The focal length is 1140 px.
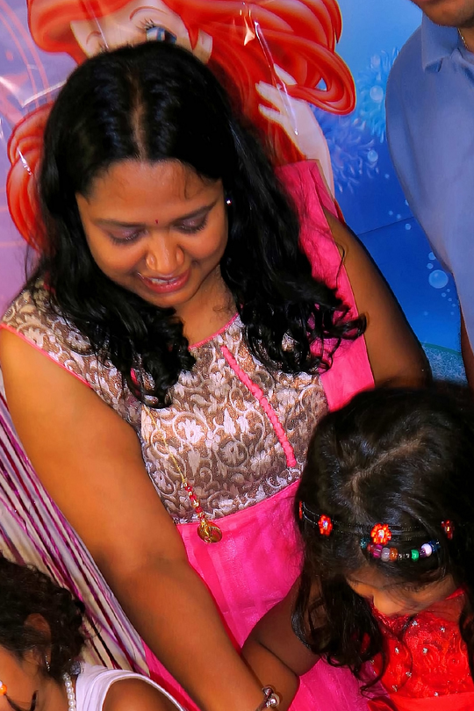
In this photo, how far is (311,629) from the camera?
5.60 feet

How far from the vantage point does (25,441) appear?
5.77ft

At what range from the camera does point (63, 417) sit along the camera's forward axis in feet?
5.63

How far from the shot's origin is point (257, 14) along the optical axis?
1.87m

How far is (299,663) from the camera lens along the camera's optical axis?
5.84ft

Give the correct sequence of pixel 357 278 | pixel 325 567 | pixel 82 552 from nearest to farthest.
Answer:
pixel 325 567 → pixel 357 278 → pixel 82 552

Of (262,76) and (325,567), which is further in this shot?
(262,76)

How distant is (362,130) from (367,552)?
756mm

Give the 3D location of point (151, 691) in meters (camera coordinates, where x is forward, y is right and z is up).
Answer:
(1.70, -0.13, -0.51)

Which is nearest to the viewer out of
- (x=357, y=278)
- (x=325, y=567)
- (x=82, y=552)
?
(x=325, y=567)

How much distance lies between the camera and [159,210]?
5.03ft

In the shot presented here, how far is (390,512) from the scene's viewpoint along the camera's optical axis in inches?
56.4

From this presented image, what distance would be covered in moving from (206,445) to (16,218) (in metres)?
0.60

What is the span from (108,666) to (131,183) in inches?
47.2

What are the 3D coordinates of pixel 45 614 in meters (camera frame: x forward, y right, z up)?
(1.80, -0.31, -0.41)

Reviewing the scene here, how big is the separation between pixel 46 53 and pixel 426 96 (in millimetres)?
689

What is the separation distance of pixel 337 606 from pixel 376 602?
19 centimetres

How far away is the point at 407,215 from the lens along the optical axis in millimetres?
1902

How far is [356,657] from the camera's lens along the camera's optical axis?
1.64 metres

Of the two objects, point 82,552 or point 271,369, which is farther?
point 82,552

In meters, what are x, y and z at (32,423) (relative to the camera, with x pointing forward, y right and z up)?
(1.73, -0.31, -0.10)

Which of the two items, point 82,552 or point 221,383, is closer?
point 221,383

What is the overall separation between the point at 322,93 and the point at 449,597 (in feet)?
2.76
